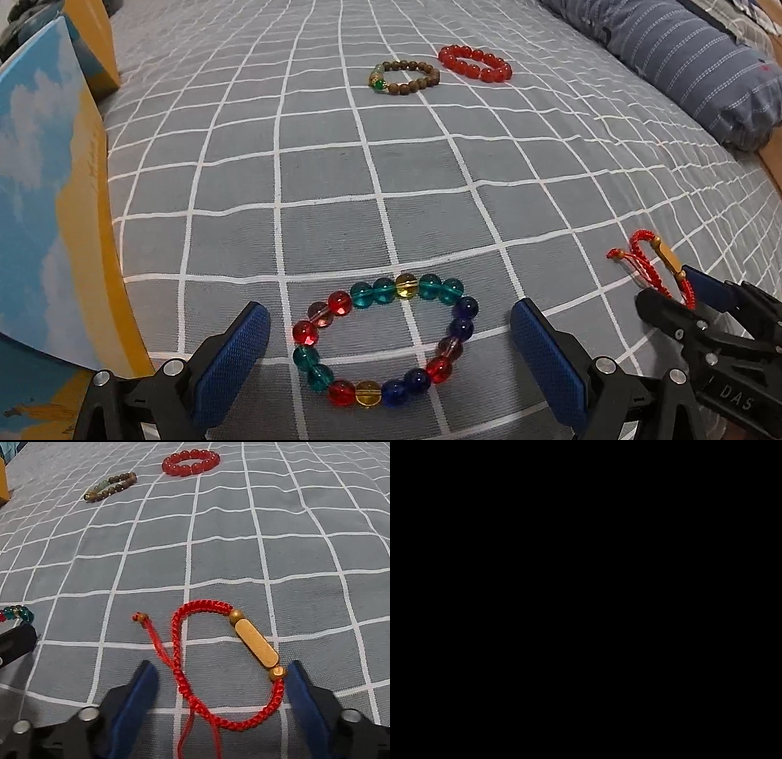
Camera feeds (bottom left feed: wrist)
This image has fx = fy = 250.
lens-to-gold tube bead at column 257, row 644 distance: 5 inches
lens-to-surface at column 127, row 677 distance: 5 inches
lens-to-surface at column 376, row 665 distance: 4 inches
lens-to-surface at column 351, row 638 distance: 4 inches
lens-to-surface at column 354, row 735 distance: 2 inches
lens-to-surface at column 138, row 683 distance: 4 inches
